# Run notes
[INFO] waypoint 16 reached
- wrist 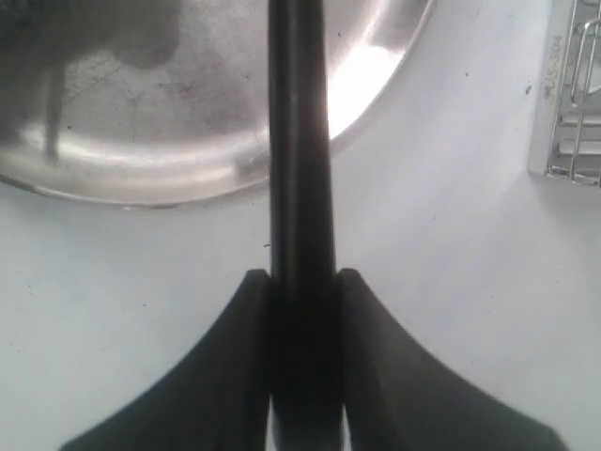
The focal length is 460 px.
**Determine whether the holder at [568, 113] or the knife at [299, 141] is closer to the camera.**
knife

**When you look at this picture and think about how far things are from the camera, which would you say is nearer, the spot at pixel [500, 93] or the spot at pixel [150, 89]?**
spot at pixel [150, 89]

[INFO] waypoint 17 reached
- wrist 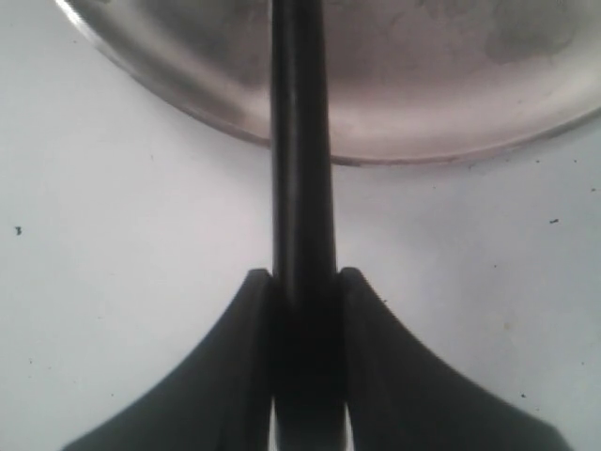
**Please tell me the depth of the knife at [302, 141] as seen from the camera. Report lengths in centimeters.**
11.0

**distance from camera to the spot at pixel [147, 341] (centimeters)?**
17.6

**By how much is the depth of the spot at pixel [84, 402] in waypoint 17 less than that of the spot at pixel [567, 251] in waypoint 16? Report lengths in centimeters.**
8.4

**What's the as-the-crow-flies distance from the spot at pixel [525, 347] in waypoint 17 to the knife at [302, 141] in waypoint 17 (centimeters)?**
12.4

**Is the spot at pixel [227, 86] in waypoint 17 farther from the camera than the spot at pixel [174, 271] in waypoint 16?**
no

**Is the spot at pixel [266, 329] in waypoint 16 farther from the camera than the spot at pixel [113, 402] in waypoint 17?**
no

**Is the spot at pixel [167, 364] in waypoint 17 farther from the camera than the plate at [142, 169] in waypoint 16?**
no

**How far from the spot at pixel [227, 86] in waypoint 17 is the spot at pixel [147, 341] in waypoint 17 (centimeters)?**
9.9

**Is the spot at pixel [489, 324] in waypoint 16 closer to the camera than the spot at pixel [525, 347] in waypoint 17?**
no

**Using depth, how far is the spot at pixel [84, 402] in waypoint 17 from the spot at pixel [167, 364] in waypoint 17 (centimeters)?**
3.7

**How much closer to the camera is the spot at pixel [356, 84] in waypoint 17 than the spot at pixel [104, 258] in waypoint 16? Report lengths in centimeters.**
5.6

